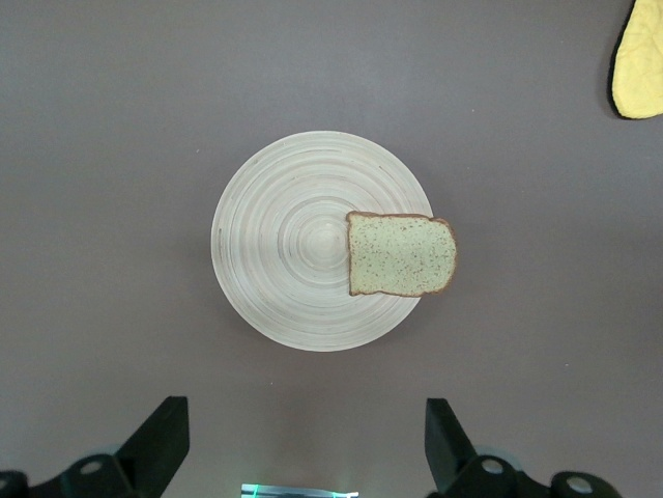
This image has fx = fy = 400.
Q1. Do you need to move left to be aligned with the slice? Return a boolean.
A1. false

Q2. How far must I push the gripper forward so the fingertips line up with the slice? A rough figure will do.
A2. about 0.37 m

